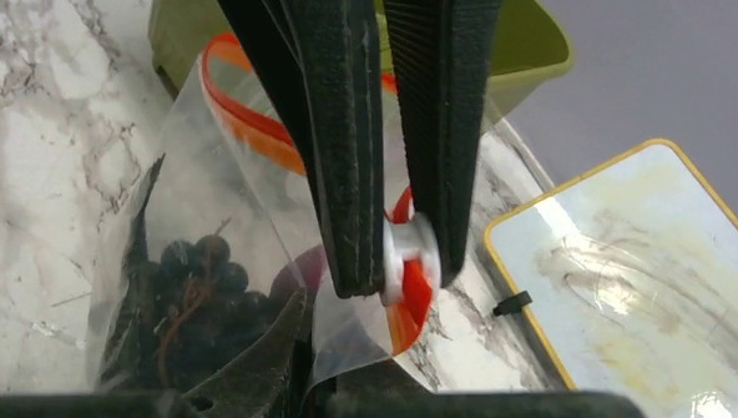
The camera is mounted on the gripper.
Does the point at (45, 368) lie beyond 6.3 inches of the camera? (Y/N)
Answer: Y
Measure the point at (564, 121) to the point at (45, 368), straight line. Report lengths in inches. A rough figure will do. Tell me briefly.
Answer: About 25 inches.
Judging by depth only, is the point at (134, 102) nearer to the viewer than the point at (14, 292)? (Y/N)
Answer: N
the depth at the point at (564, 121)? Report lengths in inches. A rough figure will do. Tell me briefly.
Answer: Close to 28 inches.
